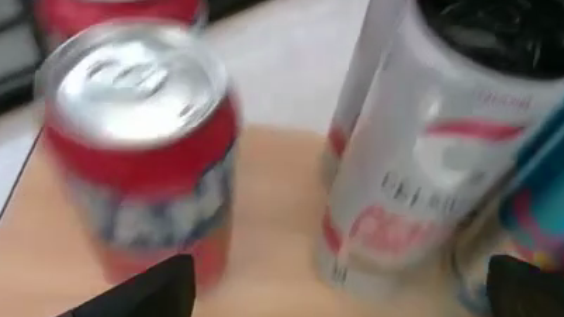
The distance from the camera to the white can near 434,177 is 16 centimeters.
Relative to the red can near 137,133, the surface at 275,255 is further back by 11 centimeters.
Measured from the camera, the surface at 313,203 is 27 centimeters away.
